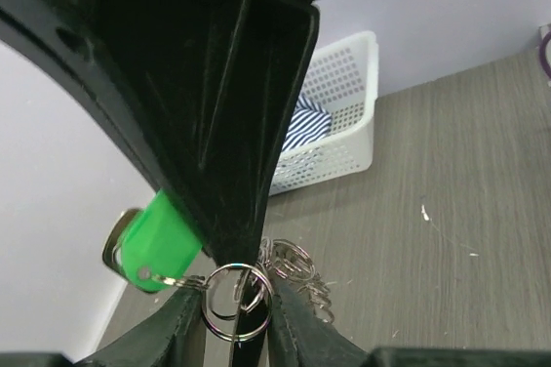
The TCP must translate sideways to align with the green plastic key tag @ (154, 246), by 2.3 cm left.
